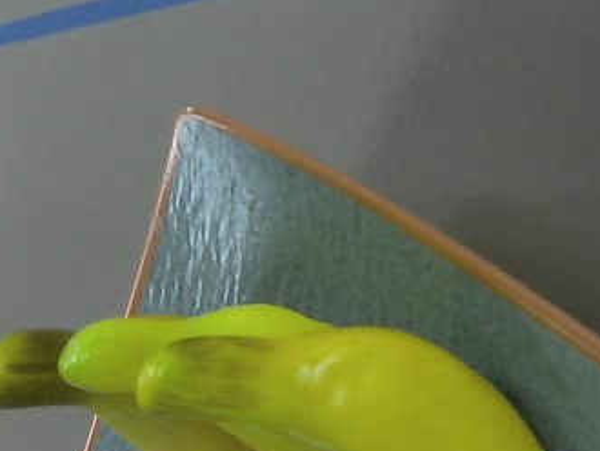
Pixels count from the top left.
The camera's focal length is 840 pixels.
Input: The surface at (493, 306) or the surface at (304, 6): which one is farther away from the camera?
Output: I think the surface at (304, 6).
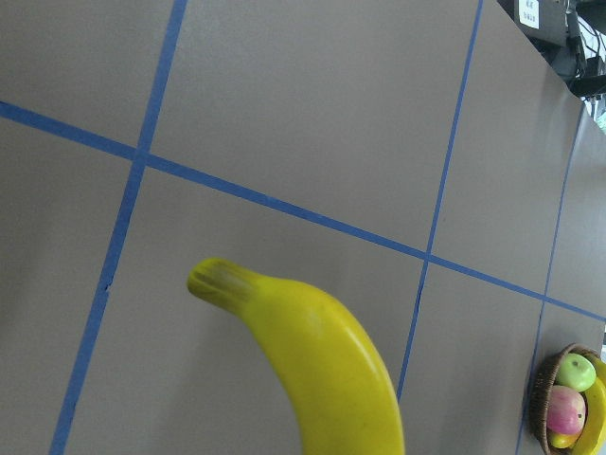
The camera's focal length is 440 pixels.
Input: The surface at (245, 223) or the surface at (463, 103): which one is farther away from the camera?
Output: I think the surface at (463, 103).
